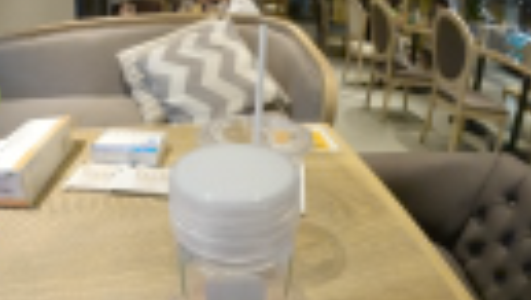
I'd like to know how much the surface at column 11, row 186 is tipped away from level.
Approximately 88 degrees

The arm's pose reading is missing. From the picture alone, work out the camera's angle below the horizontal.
Approximately 25 degrees

